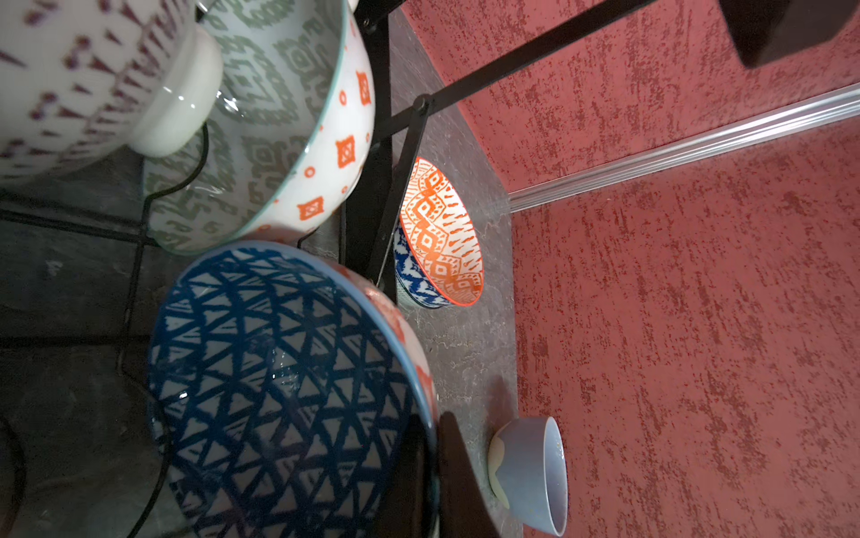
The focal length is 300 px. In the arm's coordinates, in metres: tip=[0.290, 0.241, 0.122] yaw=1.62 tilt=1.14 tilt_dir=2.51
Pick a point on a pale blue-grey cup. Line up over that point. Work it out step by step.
Pale blue-grey cup: pixel (526, 467)
Where the gripper would land: (273, 412)
Offset right in the image ≈ 0.311 m
Offset up in the image ≈ -0.086 m
Image right, in the arm's axes = (cos(yaw), sin(yaw)) = (cos(1.62), sin(1.62)) = (-0.049, 0.999)
Image up, in the arm's axes = (-sin(yaw), cos(yaw)) = (-0.999, -0.049)
Move = offset right * image right + offset up * image up = 0.311 * (-0.049, 0.999) + (-0.086) * (-0.999, -0.049) = (0.071, 0.315) m
New position = tip + move = (0.290, 0.241) + (0.071, 0.315) = (0.361, 0.556) m
Distance to move = sqrt(0.071^2 + 0.315^2) = 0.323 m
Lined up already (within 0.02 m)? 0.323 >= 0.02, so no
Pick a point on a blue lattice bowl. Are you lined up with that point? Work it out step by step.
Blue lattice bowl: pixel (291, 379)
Where the gripper would land: (273, 412)
Offset right in the image ≈ 0.004 m
Offset up in the image ≈ 0.013 m
Image right, in the arm's axes = (cos(yaw), sin(yaw)) = (cos(1.62), sin(1.62)) = (-0.049, 0.999)
Image up, in the arm's axes = (-sin(yaw), cos(yaw)) = (-0.999, -0.049)
Move = offset right * image right + offset up * image up = 0.004 * (-0.049, 0.999) + 0.013 * (-0.999, -0.049) = (-0.013, 0.003) m
New position = tip + move = (0.290, 0.241) + (-0.013, 0.003) = (0.277, 0.244) m
Distance to move = sqrt((-0.013)^2 + 0.003^2) = 0.013 m
Lined up (within 0.02 m)? 0.013 < 0.02, so yes
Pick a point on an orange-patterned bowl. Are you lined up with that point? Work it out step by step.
Orange-patterned bowl: pixel (440, 238)
Where the gripper would land: (273, 412)
Offset right in the image ≈ 0.144 m
Offset up in the image ≈ 0.128 m
Image right, in the arm's axes = (cos(yaw), sin(yaw)) = (cos(1.62), sin(1.62)) = (-0.049, 0.999)
Image up, in the arm's axes = (-sin(yaw), cos(yaw)) = (-0.999, -0.049)
Move = offset right * image right + offset up * image up = 0.144 * (-0.049, 0.999) + 0.128 * (-0.999, -0.049) = (-0.135, 0.138) m
New position = tip + move = (0.290, 0.241) + (-0.135, 0.138) = (0.155, 0.379) m
Distance to move = sqrt((-0.135)^2 + 0.138^2) = 0.193 m
Lined up (within 0.02 m)? 0.193 >= 0.02, so no
